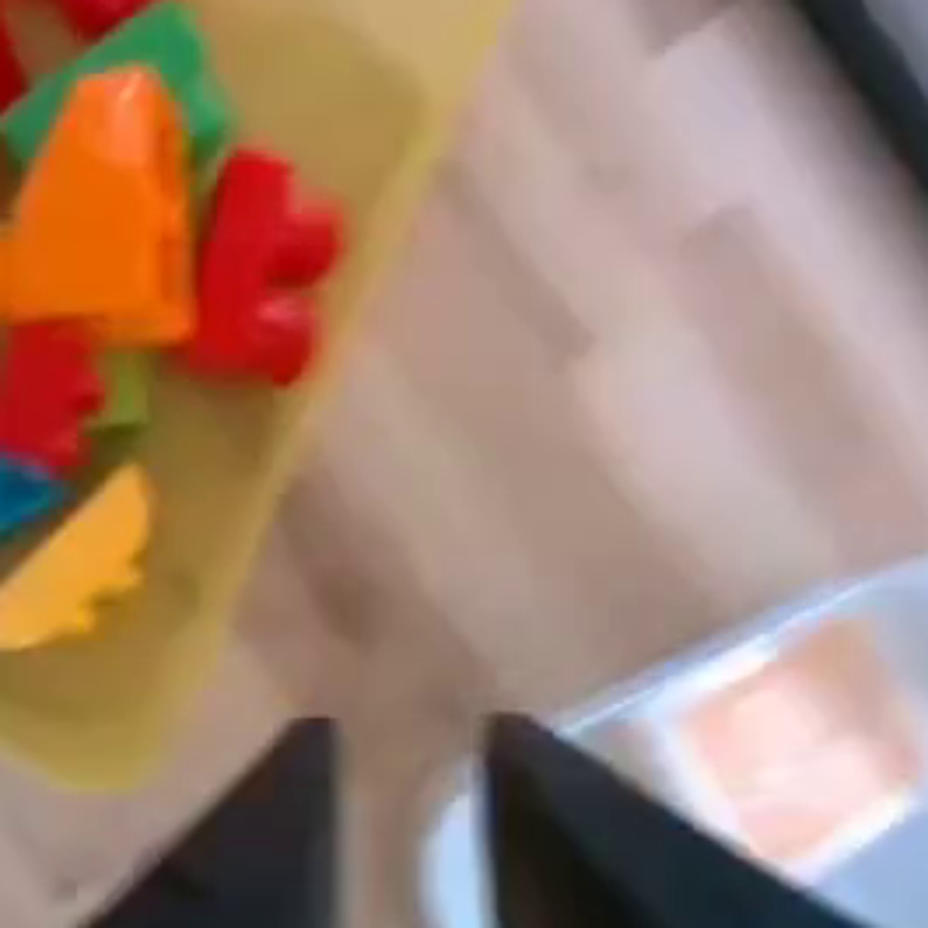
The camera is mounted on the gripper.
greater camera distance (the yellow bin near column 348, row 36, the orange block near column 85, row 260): The yellow bin
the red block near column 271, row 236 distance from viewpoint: 13 inches
